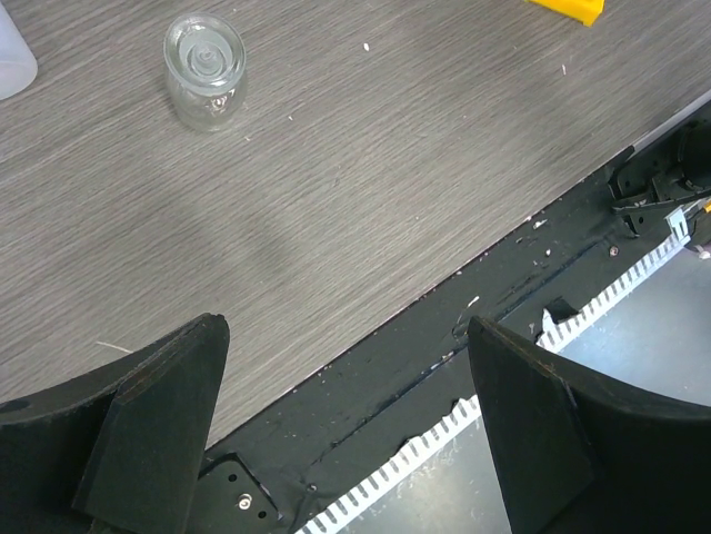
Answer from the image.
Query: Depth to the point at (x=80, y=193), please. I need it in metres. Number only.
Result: 0.277
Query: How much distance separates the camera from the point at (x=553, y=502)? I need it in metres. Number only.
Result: 0.087
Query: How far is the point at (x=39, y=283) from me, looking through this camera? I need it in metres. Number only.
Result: 0.276
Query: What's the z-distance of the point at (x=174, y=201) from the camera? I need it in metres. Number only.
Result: 0.296
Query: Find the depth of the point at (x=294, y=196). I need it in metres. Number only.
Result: 0.321
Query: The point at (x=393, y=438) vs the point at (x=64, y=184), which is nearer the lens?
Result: point at (x=64, y=184)
